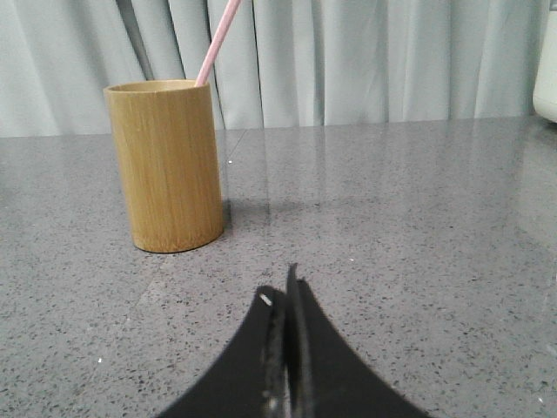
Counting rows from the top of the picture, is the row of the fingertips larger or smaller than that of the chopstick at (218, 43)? Larger
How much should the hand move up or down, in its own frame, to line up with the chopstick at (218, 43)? Up by 0.067 metres
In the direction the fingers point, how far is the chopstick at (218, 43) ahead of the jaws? 0.251 metres
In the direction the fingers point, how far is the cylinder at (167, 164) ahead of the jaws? 0.217 metres
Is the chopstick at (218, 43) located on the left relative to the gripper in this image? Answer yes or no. Yes
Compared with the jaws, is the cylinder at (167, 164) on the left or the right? Left
